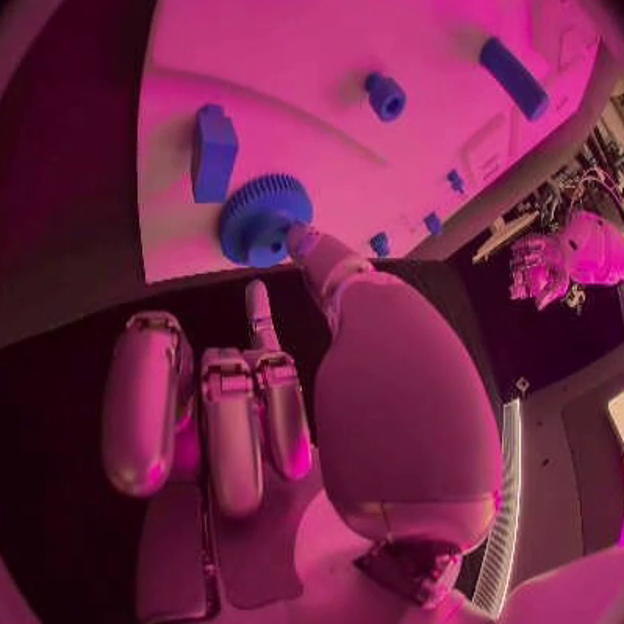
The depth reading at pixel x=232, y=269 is 17.3 cm.
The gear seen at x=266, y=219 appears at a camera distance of 11.0 cm.
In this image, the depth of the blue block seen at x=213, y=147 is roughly 5.6 cm.
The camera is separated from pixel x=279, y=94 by 6.2 cm.
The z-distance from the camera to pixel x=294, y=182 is 11.1 cm.
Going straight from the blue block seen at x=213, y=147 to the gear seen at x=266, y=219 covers 5.4 cm.
